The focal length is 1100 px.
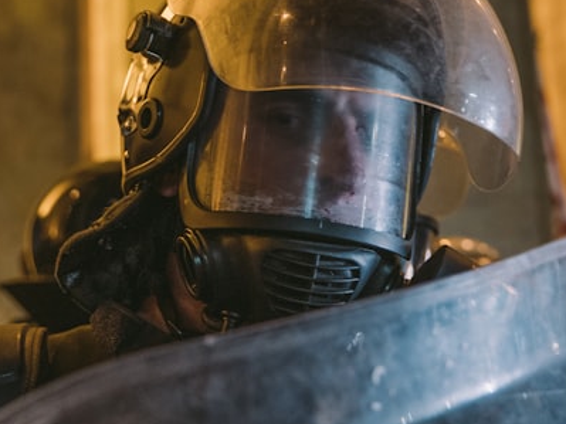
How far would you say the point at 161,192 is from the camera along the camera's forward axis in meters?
1.62

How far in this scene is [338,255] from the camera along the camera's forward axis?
4.60 feet

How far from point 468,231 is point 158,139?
4633 millimetres

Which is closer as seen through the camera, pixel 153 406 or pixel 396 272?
pixel 153 406

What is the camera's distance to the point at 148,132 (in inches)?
60.9

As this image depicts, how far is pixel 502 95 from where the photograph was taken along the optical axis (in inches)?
63.4

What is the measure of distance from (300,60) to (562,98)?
9.08 meters

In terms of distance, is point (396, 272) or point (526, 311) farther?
point (396, 272)

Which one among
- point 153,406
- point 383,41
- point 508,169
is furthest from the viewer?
point 508,169

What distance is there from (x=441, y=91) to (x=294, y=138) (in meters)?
0.22

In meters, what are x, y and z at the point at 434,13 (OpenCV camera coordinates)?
(0.21, -0.27, 1.49)

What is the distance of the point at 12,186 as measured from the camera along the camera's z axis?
650 centimetres

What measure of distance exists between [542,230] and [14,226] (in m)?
3.12

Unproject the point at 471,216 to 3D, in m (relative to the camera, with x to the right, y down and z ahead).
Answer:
(1.04, 0.02, 6.03)

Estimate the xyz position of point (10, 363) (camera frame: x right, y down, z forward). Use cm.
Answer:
(-32, 18, 130)

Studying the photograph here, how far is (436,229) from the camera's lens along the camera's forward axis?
2431 millimetres

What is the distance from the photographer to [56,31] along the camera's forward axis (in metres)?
6.91

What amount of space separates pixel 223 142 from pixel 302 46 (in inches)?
6.7

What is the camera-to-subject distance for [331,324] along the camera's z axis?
81cm

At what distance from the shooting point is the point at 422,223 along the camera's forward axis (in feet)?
7.60

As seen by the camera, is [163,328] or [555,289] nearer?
[555,289]

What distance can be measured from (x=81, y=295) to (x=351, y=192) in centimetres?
43

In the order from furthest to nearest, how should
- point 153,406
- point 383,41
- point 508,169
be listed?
point 508,169
point 383,41
point 153,406
